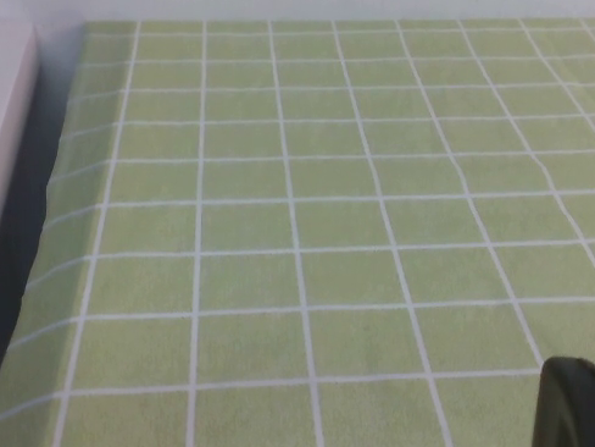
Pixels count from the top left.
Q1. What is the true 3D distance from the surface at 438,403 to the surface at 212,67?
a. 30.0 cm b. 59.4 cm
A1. a

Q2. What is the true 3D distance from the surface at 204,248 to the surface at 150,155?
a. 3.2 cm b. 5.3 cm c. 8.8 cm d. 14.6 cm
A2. c

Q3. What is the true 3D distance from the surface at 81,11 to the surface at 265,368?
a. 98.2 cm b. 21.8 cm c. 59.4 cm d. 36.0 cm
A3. d

